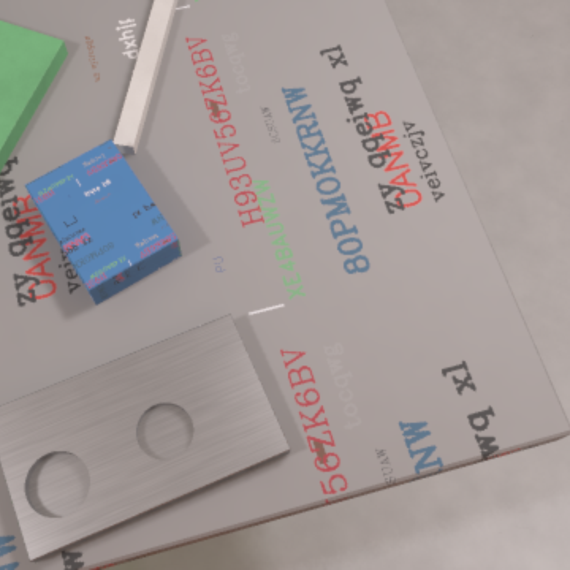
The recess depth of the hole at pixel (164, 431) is 6 mm.
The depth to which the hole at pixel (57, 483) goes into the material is 9 mm.
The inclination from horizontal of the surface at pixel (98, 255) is 0 deg.
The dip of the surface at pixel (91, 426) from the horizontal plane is 0 deg.
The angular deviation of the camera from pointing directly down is 22 deg.
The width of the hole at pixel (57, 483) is 38 mm.
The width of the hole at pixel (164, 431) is 34 mm.
